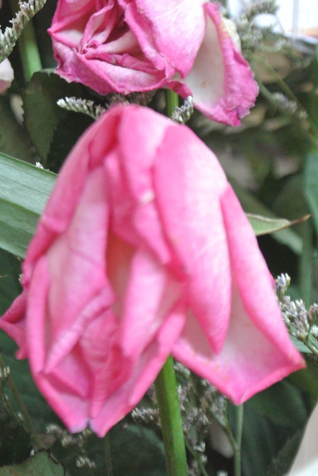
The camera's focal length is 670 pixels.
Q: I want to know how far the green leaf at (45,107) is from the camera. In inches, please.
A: 8.4 inches.
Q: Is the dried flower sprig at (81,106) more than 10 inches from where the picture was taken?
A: Nope.
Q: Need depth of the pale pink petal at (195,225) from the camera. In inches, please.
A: 4.8 inches.
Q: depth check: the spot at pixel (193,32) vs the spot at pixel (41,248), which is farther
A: The spot at pixel (193,32).
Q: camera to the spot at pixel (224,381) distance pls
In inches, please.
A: 5.2 inches.
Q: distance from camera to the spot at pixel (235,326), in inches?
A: 5.4 inches.
